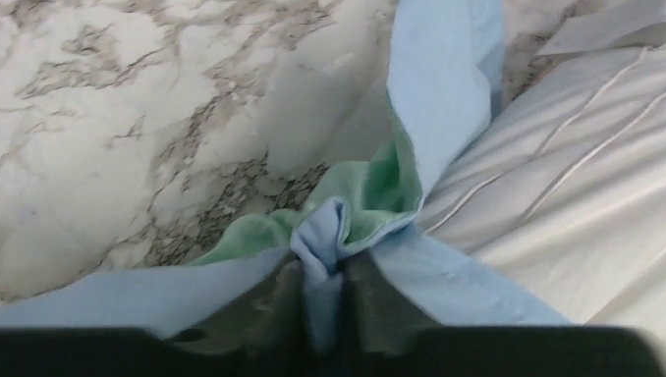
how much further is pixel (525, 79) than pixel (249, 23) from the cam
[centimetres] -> 9.5cm
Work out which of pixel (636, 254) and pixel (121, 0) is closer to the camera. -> pixel (636, 254)
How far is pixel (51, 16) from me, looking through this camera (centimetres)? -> 28.8cm
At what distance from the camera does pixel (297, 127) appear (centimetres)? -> 34.7cm
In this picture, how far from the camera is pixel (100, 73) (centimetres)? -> 29.8cm
